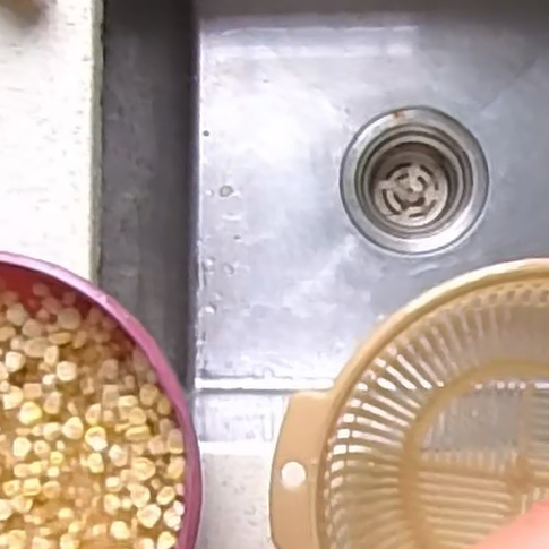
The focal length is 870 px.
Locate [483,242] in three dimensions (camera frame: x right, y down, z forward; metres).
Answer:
(0.158, -0.024, 0.659)

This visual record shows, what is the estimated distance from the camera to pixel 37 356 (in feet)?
1.36

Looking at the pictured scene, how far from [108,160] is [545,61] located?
0.35 meters

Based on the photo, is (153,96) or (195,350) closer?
(153,96)

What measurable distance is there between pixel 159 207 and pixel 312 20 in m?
0.20

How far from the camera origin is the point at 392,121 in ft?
2.21

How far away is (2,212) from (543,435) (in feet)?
1.00

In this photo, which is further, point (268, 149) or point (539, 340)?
point (268, 149)

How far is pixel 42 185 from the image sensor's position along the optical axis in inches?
18.45

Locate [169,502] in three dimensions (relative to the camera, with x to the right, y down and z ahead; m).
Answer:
(-0.049, 0.106, 0.405)

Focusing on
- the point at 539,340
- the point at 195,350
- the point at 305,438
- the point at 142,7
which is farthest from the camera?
the point at 195,350

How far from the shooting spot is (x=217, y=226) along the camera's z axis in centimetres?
67.4

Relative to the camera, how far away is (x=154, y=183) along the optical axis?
23.51 inches

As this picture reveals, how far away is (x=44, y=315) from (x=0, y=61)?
152 millimetres

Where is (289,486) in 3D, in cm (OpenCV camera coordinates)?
(0.6, 9.1, 37.4)

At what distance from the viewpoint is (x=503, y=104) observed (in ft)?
2.17

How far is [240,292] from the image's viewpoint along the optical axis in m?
0.67

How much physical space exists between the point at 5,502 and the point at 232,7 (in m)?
0.42

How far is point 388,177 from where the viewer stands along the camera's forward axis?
723mm

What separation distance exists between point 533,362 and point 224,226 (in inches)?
11.84

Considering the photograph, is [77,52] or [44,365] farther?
[77,52]

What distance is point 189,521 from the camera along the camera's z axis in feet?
1.24

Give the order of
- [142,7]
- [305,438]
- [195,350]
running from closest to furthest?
1. [305,438]
2. [142,7]
3. [195,350]
